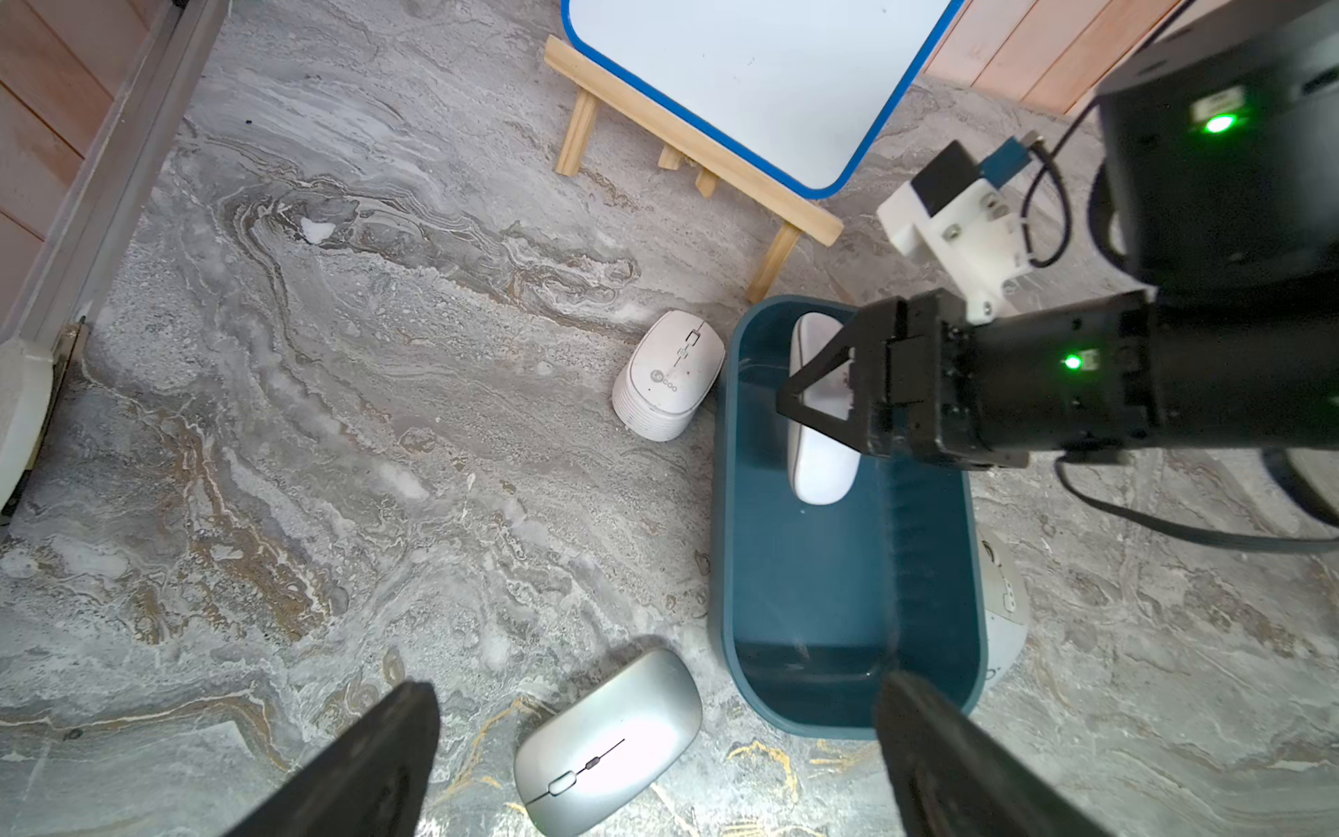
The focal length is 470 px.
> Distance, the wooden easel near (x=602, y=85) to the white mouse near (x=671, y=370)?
Estimated: 177 mm.
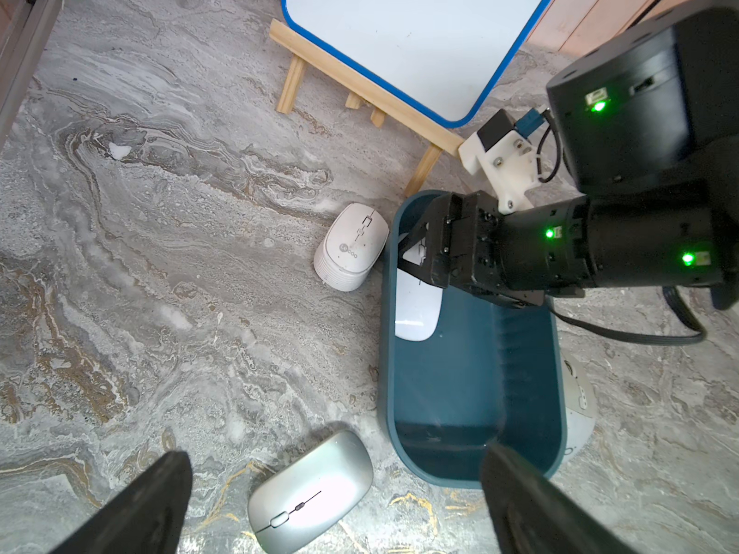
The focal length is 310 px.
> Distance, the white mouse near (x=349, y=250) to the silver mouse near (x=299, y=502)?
Estimated: 209 mm.
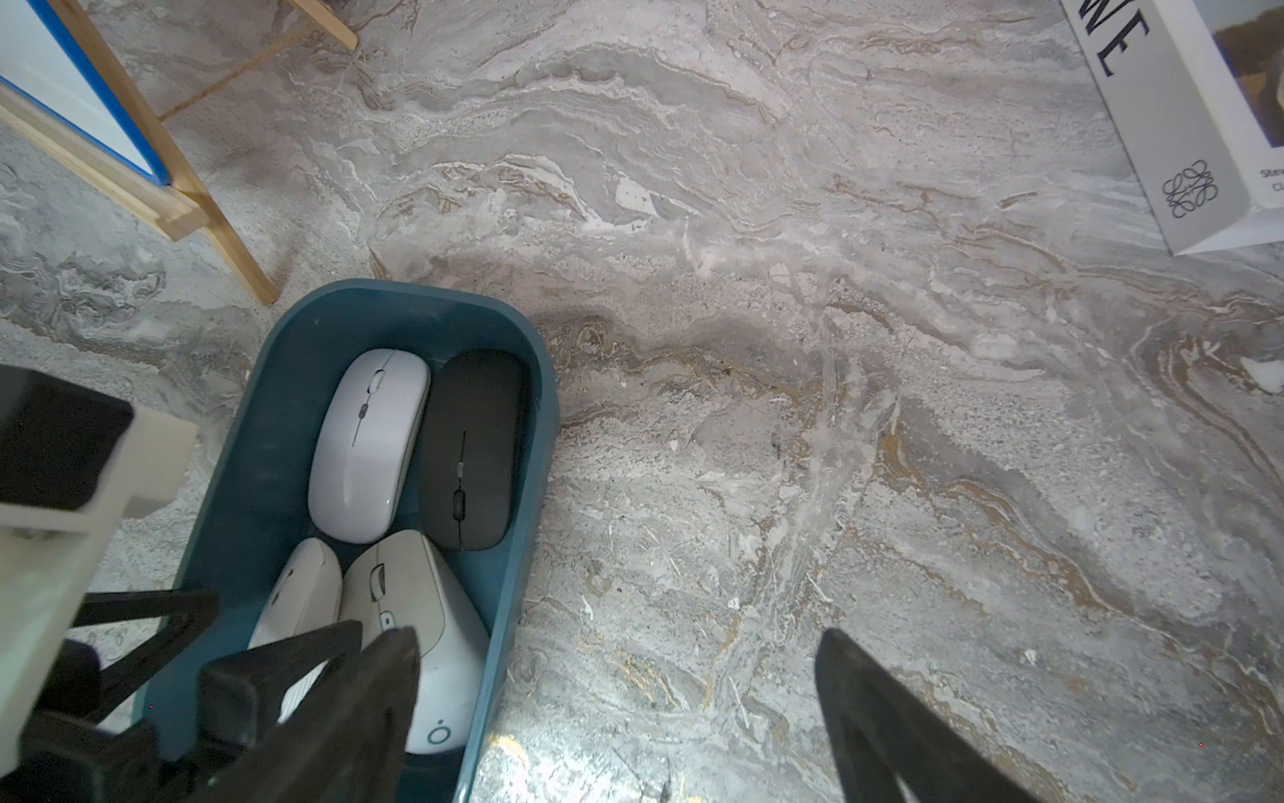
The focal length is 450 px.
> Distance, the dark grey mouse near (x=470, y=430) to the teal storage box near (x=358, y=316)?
Estimated: 92 mm.
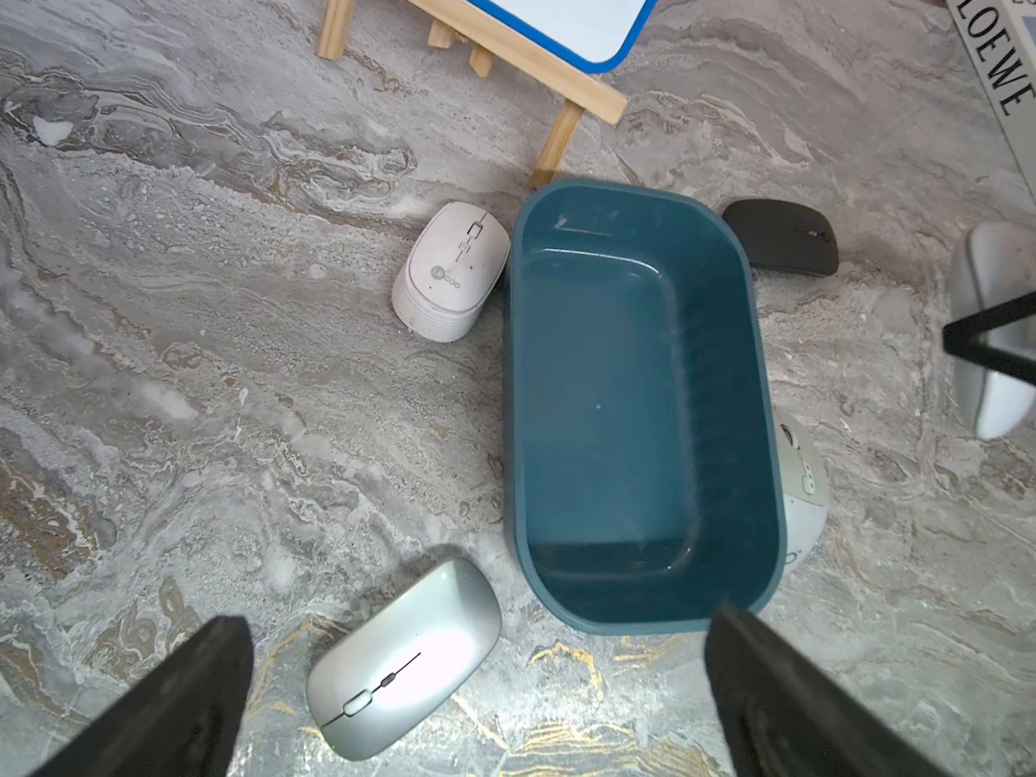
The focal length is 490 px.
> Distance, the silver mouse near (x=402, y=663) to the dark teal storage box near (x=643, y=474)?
Estimated: 184 mm.
